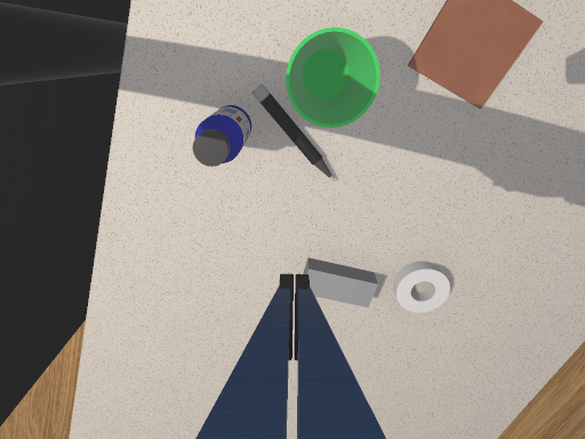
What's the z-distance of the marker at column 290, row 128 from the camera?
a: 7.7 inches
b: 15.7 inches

b

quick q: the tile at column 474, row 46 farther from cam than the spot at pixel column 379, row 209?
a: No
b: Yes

a

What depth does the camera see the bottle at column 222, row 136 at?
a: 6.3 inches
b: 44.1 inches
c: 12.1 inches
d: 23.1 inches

c

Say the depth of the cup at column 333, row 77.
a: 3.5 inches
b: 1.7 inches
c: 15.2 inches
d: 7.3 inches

c

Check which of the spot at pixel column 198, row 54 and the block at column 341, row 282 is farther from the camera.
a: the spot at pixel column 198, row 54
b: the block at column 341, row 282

b

